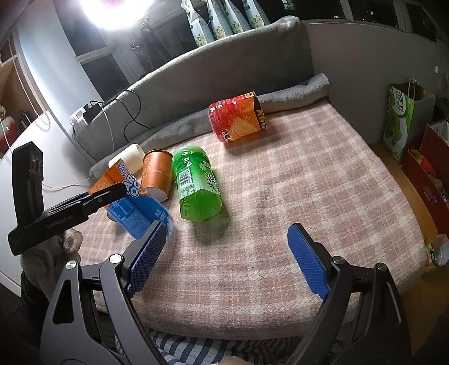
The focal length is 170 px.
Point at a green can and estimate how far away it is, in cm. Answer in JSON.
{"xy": [198, 191], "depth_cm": 20.1}
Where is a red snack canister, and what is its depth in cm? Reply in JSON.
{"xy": [234, 118], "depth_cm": 28.7}
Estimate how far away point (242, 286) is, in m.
0.157
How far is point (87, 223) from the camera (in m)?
0.376
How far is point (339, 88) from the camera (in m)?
0.340
